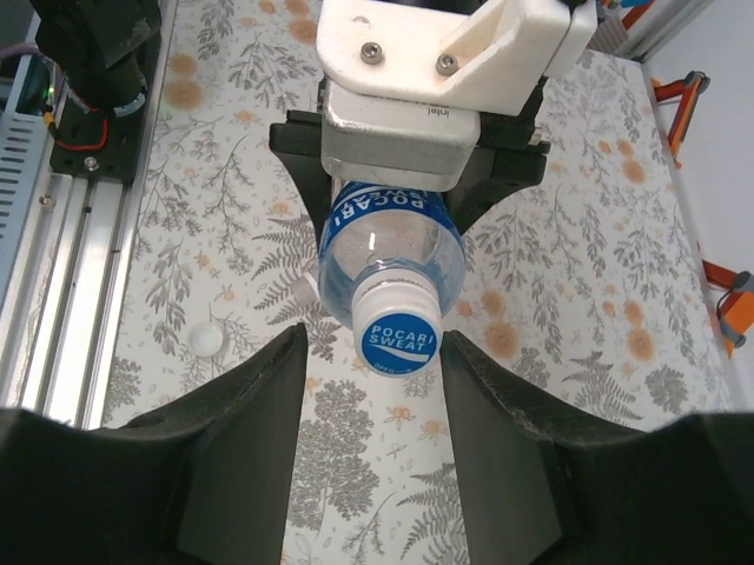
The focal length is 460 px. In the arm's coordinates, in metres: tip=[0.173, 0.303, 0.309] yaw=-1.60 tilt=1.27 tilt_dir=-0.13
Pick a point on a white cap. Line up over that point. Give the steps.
White cap: pixel (397, 331)
Spot straight below the gripper: (373, 340)
Error right in the image ≈ 0.006 m
Error up in the image ≈ 0.001 m
Image right, in the arm's axes = (cos(yaw), sin(yaw)) = (cos(-1.60), sin(-1.60)) = (-0.029, -1.000)
Image up, in the arm's axes = (-sin(yaw), cos(yaw)) = (1.000, -0.029)
Move = error right · image right + error up · image up = 0.006 · (-0.029, -1.000) + 0.001 · (1.000, -0.029) = (0.001, -0.006) m
New position = tip + move = (0.173, 0.303) + (0.001, -0.006) = (0.174, 0.297) m
Distance to move = √(0.001² + (-0.006)²) = 0.006 m
Lined up to begin with (within 0.02 m)? 0.006 < 0.02, so yes
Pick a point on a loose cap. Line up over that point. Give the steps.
Loose cap: pixel (209, 339)
Spot straight below the gripper: (373, 340)
Error right in the image ≈ -0.064 m
Error up in the image ≈ 0.069 m
Image right, in the arm's axes = (cos(yaw), sin(yaw)) = (cos(-1.60), sin(-1.60)) = (-0.029, -1.000)
Image up, in the arm's axes = (-sin(yaw), cos(yaw)) = (1.000, -0.029)
Move = error right · image right + error up · image up = -0.064 · (-0.029, -1.000) + 0.069 · (1.000, -0.029) = (0.071, 0.062) m
New position = tip + move = (0.173, 0.303) + (0.071, 0.062) = (0.244, 0.365) m
Distance to move = √(0.071² + 0.062²) = 0.094 m
Lined up to begin with (within 0.02 m)? 0.094 ≥ 0.02, so no
